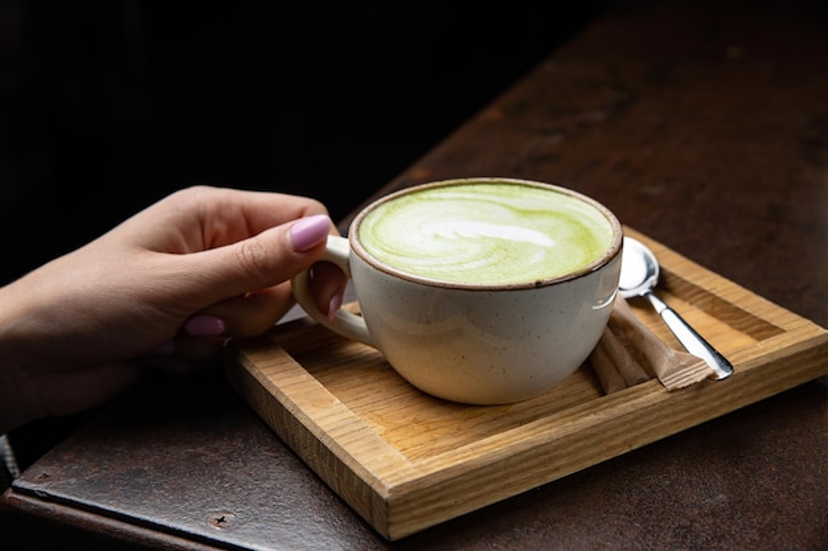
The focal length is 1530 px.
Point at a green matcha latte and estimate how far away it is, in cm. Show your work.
Location: (488, 233)
Opposite edges: (359, 233), (613, 233)
Apparent size = 613 - 359 = 254 px
Real size ~ 10.4 cm
Depth = focal length * real size / apparent size = 1530 * 10.4 / 254 = 62.6 cm
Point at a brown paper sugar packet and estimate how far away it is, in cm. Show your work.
Location: (659, 352)
Opposite edges: (613, 309), (696, 382)
Apparent size = sqrt((696 - 613)**2 + (382 - 309)**2) = 111 px
Real size ~ 4.4 cm
Depth = focal length * real size / apparent size = 1530 * 4.4 / 111 = 60.6 cm
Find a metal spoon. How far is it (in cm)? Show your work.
Location: (643, 287)
Opposite edges: (624, 238), (724, 378)
Apparent size = sqrt((724 - 624)**2 + (378 - 238)**2) = 172 px
Real size ~ 7.8 cm
Depth = focal length * real size / apparent size = 1530 * 7.8 / 172 = 69.4 cm
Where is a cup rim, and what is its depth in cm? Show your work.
Location: (488, 287)
Opposite edges: (348, 234), (621, 237)
Apparent size = sqrt((621 - 348)**2 + (237 - 234)**2) = 273 px
Real size ~ 10.6 cm
Depth = focal length * real size / apparent size = 1530 * 10.6 / 273 = 59.4 cm
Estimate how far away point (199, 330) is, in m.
0.65
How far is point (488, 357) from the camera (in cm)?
58.7
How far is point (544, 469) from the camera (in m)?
0.58
